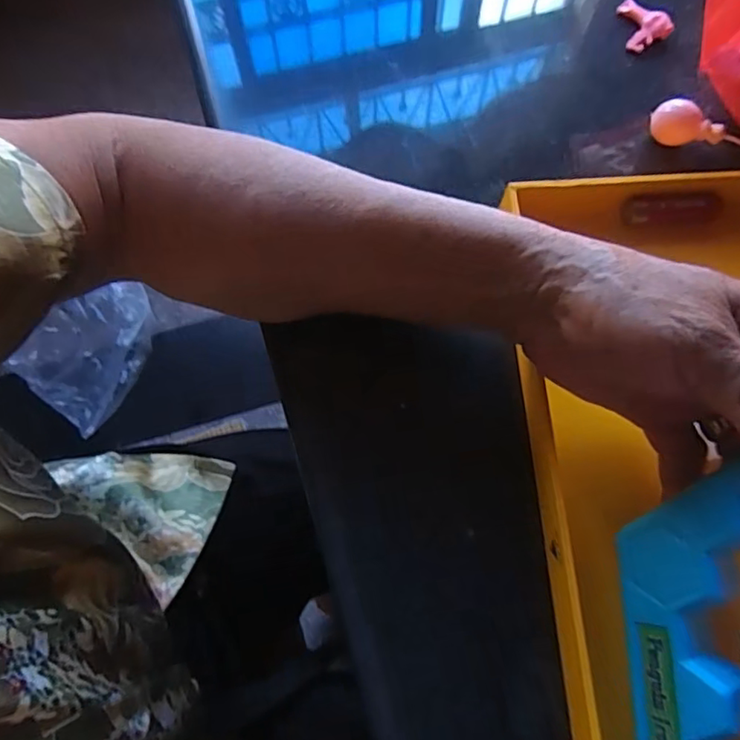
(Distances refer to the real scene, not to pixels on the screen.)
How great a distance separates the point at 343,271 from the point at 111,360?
3.116 ft

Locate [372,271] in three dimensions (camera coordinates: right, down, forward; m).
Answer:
(0.001, -0.042, 0.236)

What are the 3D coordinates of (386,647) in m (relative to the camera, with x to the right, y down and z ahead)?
(0.007, 0.120, 0.237)

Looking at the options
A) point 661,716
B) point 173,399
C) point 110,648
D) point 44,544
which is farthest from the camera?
point 173,399

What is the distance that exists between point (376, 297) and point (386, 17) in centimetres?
247.5

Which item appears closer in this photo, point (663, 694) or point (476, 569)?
point (663, 694)

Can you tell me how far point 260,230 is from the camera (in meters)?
0.238

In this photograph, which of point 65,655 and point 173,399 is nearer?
point 65,655

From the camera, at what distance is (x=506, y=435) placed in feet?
0.844

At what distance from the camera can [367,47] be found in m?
2.322

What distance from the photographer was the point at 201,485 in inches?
18.33

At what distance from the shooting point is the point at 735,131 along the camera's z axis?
0.300 m

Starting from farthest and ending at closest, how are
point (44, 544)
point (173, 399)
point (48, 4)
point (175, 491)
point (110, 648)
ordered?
point (48, 4)
point (173, 399)
point (175, 491)
point (110, 648)
point (44, 544)

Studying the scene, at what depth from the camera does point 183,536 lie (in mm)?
427

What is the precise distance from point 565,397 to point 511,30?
2.356 m

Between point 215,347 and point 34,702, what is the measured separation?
937 mm

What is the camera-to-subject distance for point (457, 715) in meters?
0.227

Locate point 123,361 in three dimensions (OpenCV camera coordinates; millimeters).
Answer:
(-476, -17, 1062)

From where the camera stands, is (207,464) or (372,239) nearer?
(372,239)

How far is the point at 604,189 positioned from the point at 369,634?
0.795 ft

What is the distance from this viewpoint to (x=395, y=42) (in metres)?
2.335

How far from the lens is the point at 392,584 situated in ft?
0.810

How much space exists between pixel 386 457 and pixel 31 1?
5.510ft
